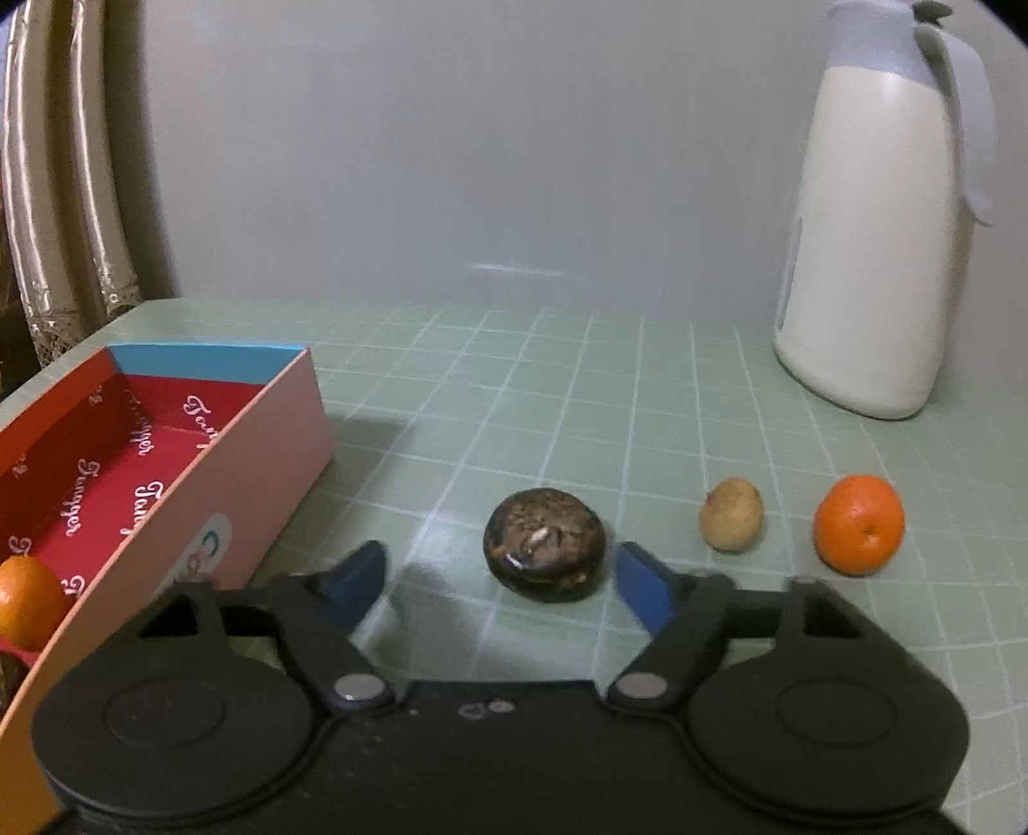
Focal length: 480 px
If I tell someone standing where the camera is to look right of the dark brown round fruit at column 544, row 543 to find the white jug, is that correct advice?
yes
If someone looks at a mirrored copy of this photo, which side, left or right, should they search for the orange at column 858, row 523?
left
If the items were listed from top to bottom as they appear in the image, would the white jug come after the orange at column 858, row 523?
no
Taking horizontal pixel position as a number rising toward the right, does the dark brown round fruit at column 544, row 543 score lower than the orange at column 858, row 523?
yes
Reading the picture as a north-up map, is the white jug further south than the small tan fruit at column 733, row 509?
no
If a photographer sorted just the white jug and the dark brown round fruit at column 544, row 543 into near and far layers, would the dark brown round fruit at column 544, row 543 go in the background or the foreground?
the foreground
